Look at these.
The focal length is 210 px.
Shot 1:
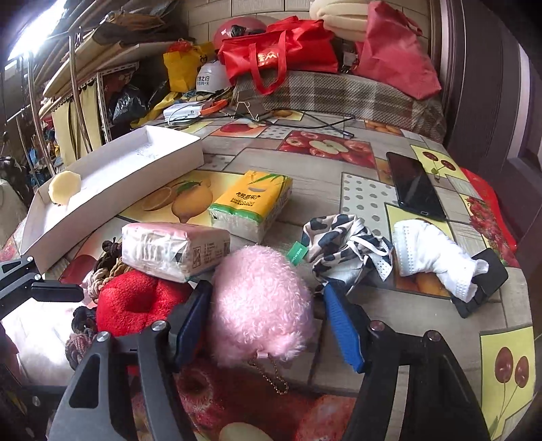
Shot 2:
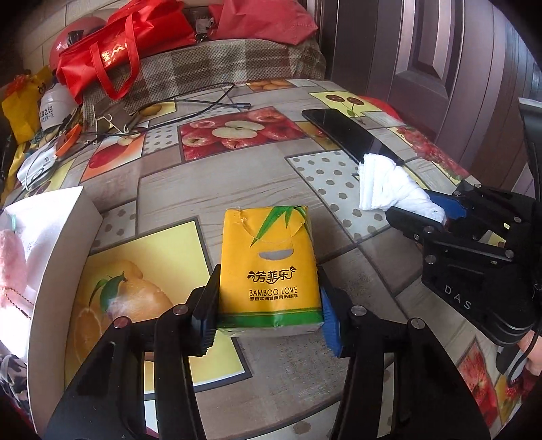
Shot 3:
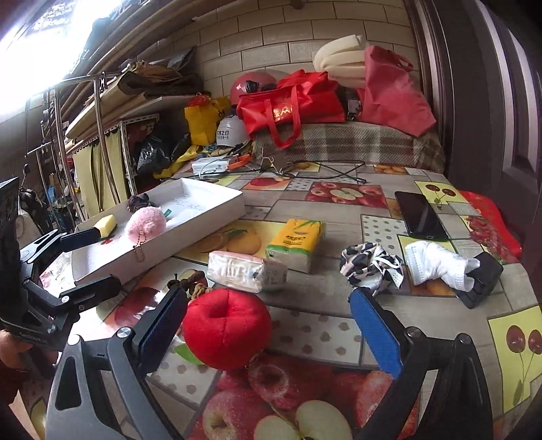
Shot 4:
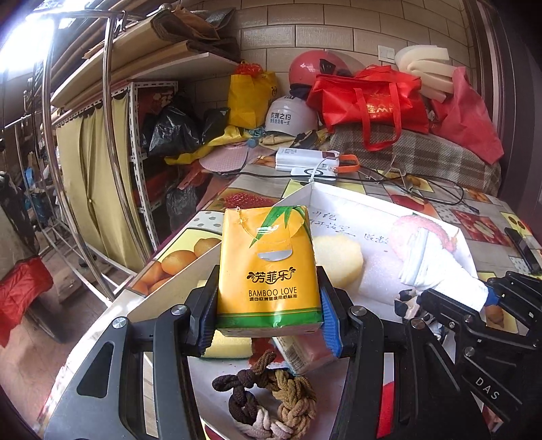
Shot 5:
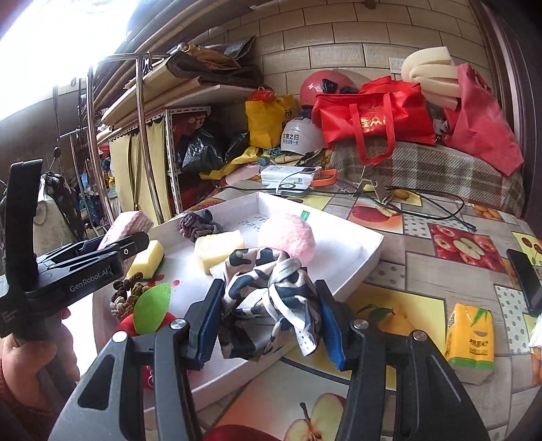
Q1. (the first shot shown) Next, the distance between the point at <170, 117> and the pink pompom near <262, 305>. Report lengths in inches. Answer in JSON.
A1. {"value_in": 24.4}

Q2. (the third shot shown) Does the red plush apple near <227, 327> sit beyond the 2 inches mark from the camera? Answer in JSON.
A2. {"value": true}

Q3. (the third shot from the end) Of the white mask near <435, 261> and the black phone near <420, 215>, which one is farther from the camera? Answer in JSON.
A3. {"value": "black phone"}

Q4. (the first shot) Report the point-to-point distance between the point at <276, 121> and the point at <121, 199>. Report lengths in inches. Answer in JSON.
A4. {"value_in": 15.1}

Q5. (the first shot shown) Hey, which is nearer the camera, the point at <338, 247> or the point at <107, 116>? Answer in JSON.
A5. {"value": "point at <338, 247>"}

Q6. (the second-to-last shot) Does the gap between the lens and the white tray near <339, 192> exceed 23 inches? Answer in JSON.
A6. {"value": false}

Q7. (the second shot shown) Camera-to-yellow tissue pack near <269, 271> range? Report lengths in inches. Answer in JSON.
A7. {"value_in": 3.9}

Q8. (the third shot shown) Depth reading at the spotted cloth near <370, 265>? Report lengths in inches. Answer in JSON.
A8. {"value_in": 7.2}

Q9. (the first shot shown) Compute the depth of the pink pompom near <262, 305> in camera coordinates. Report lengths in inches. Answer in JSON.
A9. {"value_in": 3.7}

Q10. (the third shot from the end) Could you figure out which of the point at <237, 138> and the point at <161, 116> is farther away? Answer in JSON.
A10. {"value": "point at <161, 116>"}

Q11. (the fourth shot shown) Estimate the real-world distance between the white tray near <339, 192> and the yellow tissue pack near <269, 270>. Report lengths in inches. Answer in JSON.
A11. {"value_in": 8.9}

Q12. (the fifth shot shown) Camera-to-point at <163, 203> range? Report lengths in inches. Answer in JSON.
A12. {"value_in": 40.2}

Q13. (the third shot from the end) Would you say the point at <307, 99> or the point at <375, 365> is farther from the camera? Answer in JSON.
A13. {"value": "point at <307, 99>"}

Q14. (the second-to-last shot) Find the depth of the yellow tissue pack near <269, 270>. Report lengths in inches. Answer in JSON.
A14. {"value_in": 3.9}

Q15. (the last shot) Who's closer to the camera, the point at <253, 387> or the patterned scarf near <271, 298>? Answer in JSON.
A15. {"value": "patterned scarf near <271, 298>"}

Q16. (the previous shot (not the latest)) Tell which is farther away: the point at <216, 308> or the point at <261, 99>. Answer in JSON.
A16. {"value": "point at <261, 99>"}

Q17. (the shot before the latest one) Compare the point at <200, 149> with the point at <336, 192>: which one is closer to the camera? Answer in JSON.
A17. {"value": "point at <336, 192>"}

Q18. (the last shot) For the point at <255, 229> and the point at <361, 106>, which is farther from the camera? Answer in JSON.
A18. {"value": "point at <361, 106>"}

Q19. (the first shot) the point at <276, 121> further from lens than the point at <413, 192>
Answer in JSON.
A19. {"value": true}

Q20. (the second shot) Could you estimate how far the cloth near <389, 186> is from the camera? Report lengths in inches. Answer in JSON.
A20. {"value_in": 5.7}

